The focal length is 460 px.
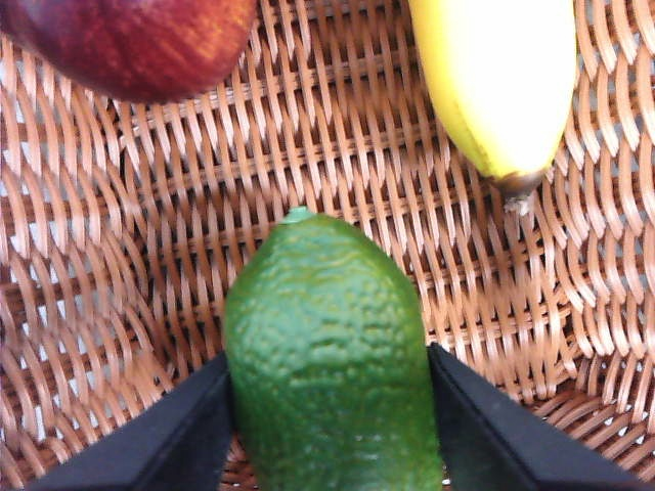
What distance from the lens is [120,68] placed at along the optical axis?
0.11 metres

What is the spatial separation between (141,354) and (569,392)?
13.7cm

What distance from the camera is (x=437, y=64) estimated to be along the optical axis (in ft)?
0.39

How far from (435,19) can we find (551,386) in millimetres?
118

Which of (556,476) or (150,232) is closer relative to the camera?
(556,476)

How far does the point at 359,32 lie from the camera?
14.9 cm

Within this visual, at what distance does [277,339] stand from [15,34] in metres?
0.09

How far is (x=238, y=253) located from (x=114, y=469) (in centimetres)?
8.9

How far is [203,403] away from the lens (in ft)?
0.31

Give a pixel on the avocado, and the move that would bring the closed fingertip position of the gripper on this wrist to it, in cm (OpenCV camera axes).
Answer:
[332,358], offset (-0.2, -0.8, -3.3)

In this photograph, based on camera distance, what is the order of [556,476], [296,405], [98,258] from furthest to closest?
1. [98,258]
2. [296,405]
3. [556,476]

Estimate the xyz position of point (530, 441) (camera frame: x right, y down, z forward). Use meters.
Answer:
(0.032, 0.032, 0.076)

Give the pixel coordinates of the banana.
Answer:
(501,82)

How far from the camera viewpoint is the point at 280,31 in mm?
152

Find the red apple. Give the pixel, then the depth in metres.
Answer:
(134, 41), 0.104 metres

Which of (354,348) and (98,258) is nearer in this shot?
(354,348)

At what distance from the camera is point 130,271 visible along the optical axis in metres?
0.15

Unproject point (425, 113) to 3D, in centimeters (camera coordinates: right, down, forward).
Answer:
(2.9, -4.2, 14.8)

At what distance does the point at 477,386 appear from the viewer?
96 millimetres

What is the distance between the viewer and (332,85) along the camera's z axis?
15.2cm
